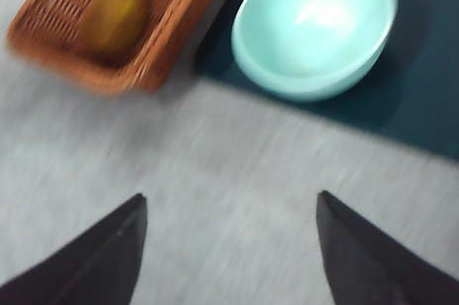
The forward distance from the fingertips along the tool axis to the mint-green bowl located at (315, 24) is 284 millimetres.
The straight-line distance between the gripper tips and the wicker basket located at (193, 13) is 328 millimetres.
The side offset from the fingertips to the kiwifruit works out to 110 millimetres left.
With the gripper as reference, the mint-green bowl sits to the right.
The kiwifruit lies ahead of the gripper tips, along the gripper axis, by 327 millimetres.
